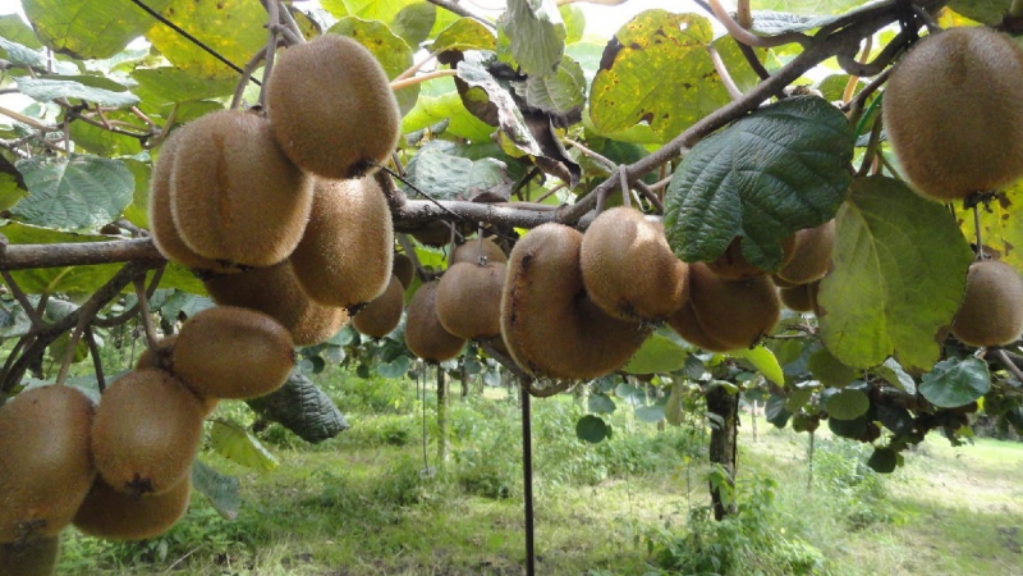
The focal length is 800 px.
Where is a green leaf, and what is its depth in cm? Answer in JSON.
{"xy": [891, 277], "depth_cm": 39.6}
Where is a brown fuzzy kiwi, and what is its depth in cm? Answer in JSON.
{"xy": [559, 311], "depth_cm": 39.9}
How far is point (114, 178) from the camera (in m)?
0.534
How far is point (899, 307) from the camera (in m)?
0.398
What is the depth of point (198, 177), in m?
0.353
